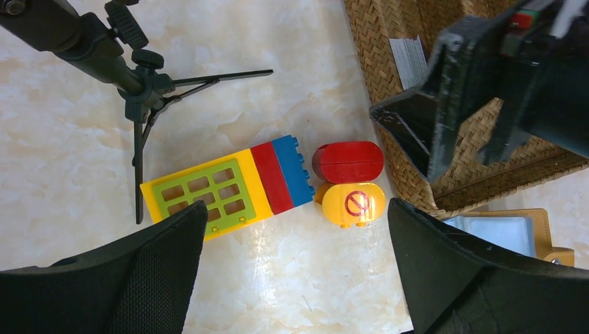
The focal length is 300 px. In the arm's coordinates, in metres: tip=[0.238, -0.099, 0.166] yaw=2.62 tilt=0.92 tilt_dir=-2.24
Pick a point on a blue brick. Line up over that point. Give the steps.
Blue brick: at (301, 191)
Where the gripper would land: (273, 193)
Error right in the picture ≈ 0.026 m
Error up in the picture ≈ 0.001 m
Picture right, in the arm's axes = (cos(yaw), sin(yaw)) = (cos(2.62), sin(2.62)) = (-0.867, 0.498)
Picture up, in the arm's axes = (-sin(yaw), cos(yaw)) = (-0.498, -0.867)
Move = error right × picture right + error up × picture up = 0.026 × (-0.867, 0.498) + 0.001 × (-0.498, -0.867) = (-0.023, 0.012) m
Target = tip + move = (0.238, -0.099) + (-0.023, 0.012) = (0.215, -0.087) m
Distance to move = √((-0.023)² + 0.012²) = 0.026 m
Lined up before moving (within 0.02 m)? 0.026 ≥ 0.02, so no
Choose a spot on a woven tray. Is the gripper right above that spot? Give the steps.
Woven tray: at (473, 184)
Where the gripper would land: (273, 193)
Error right in the picture ≈ 0.230 m
Error up in the picture ≈ 0.007 m
Picture right, in the arm's axes = (cos(yaw), sin(yaw)) = (cos(2.62), sin(2.62)) = (-0.867, 0.498)
Picture up, in the arm's axes = (-sin(yaw), cos(yaw)) = (-0.498, -0.867)
Move = error right × picture right + error up × picture up = 0.230 × (-0.867, 0.498) + 0.007 × (-0.498, -0.867) = (-0.203, 0.108) m
Target = tip + move = (0.238, -0.099) + (-0.203, 0.108) = (0.035, 0.009) m
Distance to move = √((-0.203)² + 0.108²) = 0.230 m
Lined up (within 0.02 m)? 0.230 ≥ 0.02, so no
